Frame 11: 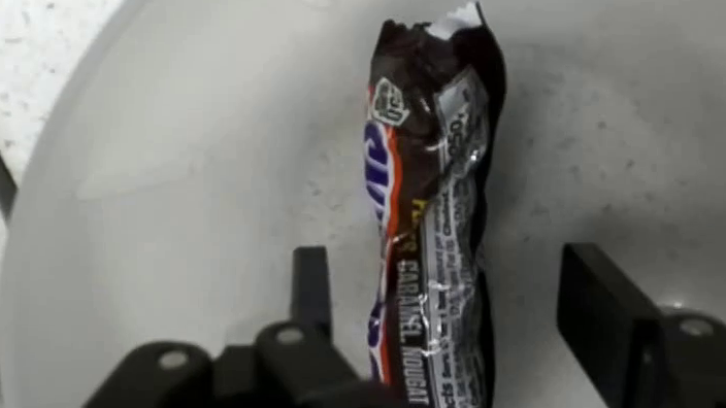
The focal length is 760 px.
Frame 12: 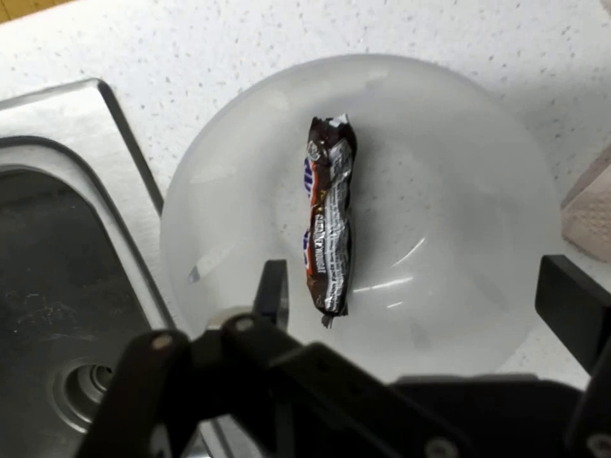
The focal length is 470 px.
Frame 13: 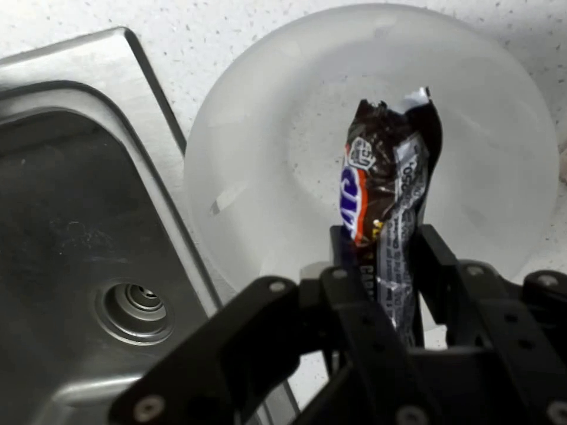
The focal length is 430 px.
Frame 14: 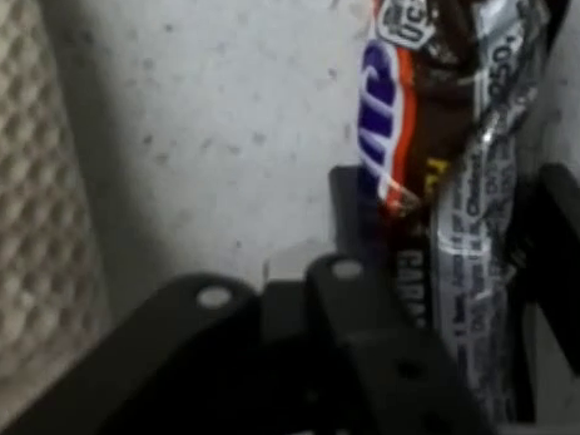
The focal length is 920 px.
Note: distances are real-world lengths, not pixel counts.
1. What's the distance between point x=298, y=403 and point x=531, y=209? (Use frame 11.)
12.1 cm
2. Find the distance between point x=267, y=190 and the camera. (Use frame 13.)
31.0 cm
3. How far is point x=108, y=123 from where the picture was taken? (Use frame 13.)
31.9 cm
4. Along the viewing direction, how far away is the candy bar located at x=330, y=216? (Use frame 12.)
28.9 cm
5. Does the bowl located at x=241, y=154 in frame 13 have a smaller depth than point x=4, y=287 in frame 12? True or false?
true
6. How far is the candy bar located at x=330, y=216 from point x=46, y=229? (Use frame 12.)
19.8 cm
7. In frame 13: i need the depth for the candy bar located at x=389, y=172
15.0 cm
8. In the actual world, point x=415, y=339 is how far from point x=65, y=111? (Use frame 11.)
10.8 cm
